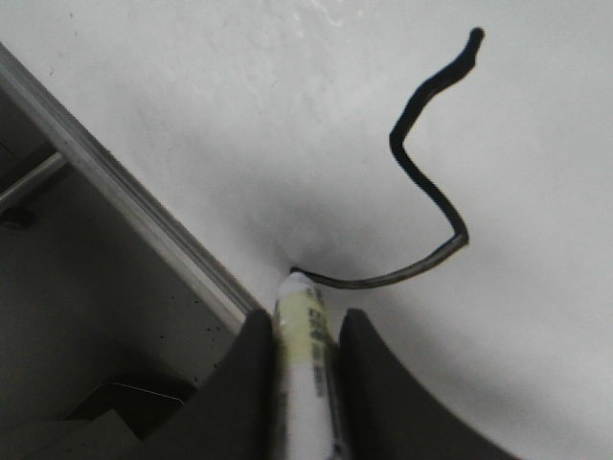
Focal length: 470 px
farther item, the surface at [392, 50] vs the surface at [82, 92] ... surface at [82, 92]
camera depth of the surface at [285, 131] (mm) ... 167
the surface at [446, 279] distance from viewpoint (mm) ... 156
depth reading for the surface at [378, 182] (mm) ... 155
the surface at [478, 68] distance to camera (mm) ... 130
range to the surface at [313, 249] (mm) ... 176
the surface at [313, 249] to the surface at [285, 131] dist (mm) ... 45
